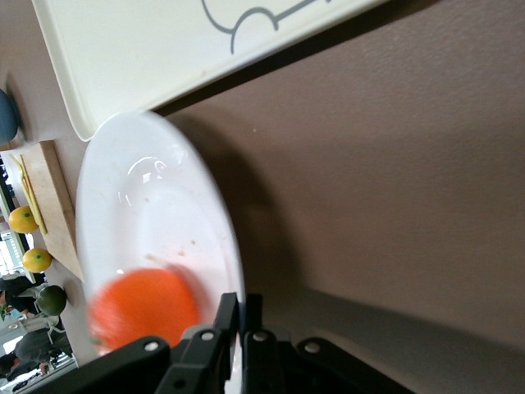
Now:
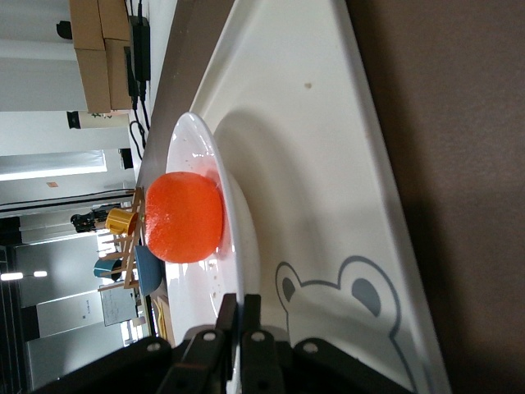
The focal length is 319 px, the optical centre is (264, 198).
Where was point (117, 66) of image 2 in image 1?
out of view
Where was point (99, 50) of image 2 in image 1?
out of view
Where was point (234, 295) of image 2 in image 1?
on the gripper
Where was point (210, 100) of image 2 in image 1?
out of view
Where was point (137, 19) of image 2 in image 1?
out of view
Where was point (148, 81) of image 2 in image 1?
out of view
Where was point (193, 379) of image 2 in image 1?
on the gripper
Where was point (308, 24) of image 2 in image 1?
out of view
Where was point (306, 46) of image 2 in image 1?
out of view
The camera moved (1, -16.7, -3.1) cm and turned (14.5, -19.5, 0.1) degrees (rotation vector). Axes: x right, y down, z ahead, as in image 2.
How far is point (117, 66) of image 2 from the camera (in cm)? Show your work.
In image 1: out of view, so can't triangulate
Estimated depth ≈ 82.3 cm
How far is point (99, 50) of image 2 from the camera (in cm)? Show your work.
In image 1: out of view, so can't triangulate
Estimated depth ≈ 76.2 cm
